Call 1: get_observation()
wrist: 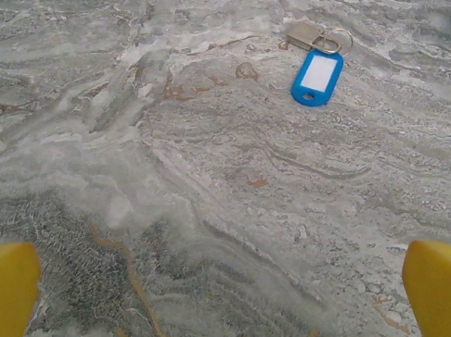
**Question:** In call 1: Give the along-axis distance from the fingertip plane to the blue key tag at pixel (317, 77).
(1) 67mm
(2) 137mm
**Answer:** 2

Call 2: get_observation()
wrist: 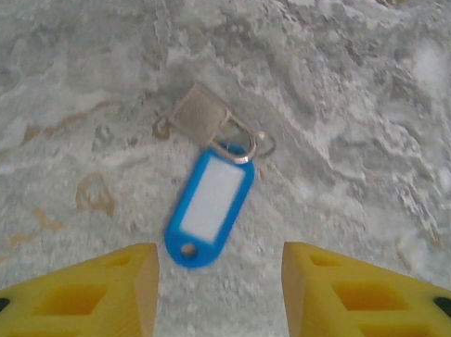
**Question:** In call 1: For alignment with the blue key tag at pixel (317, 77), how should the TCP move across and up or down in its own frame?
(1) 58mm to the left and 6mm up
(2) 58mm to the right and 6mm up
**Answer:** 2

